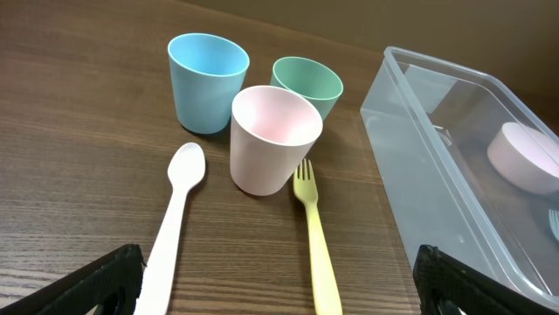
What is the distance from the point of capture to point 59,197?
0.221m

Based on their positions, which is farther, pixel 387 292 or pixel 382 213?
pixel 382 213

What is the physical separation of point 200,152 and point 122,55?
7.90 inches

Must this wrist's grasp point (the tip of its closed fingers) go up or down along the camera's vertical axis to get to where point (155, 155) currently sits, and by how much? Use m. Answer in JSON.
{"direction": "up", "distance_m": 0.037}

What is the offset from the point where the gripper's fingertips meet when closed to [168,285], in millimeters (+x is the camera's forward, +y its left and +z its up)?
(102, 77, -55)

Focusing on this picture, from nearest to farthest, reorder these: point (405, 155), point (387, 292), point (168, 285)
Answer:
point (168, 285)
point (387, 292)
point (405, 155)

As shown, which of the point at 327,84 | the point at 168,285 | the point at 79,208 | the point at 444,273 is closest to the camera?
the point at 444,273

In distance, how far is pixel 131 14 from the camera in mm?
441

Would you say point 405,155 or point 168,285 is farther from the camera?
point 405,155

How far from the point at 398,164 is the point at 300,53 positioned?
0.963ft

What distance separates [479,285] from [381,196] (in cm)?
26.4

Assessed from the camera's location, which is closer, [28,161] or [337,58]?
[28,161]

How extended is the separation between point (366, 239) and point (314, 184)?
0.245 feet

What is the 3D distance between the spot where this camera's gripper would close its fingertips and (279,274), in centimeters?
14.6

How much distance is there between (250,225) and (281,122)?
0.098 metres

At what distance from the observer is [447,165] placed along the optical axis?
0.238m

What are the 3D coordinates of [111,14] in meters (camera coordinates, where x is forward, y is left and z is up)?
(0.425, 0.256, 0.218)

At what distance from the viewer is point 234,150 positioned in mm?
241

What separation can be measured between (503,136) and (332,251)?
298 mm

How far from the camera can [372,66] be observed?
562mm

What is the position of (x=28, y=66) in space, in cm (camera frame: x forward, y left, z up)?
(30.6, 27.5, 10.1)

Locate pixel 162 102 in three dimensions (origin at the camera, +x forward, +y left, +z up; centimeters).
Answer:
(32.6, 13.5, 6.4)

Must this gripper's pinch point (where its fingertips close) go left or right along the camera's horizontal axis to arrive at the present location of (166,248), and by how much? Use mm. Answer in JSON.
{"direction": "left", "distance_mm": 85}

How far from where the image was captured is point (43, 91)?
28.9cm

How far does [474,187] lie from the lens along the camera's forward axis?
384 mm

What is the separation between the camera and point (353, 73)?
0.516 m

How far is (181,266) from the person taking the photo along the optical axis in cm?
21.1
